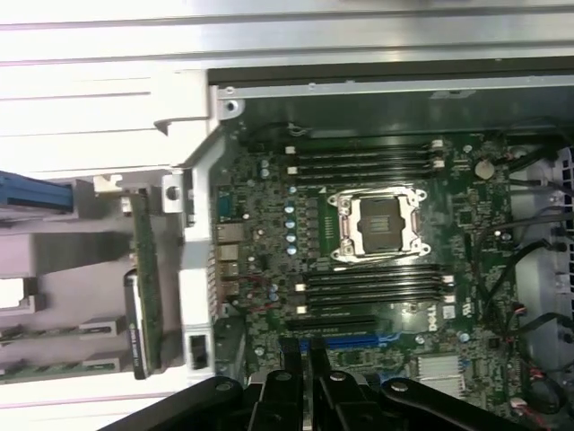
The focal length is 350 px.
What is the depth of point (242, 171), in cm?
36.1
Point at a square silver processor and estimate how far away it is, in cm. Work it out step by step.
Location: (378, 217)
Endpoints: (376, 188), (381, 259)
Span in pixels = sqrt((381 - 376)^2 + (259 - 188)^2) = 71 px
Actual span ≈ 7.2 cm
Distance = focal length * actual span / span in pixels = 350 * 7.2 / 71 = 35.5 cm
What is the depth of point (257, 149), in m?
0.360
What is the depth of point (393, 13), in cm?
38.7
